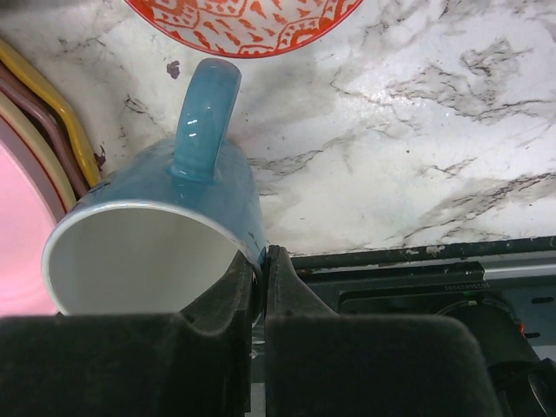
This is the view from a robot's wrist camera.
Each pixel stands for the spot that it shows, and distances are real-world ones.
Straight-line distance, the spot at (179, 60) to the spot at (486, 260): 26cm.
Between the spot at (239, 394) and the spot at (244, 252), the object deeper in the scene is the spot at (244, 252).
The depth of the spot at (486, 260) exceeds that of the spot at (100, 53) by 7cm.
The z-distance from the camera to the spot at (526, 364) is 21cm.
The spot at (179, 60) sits 19cm from the camera.
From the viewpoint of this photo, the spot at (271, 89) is 20cm away.
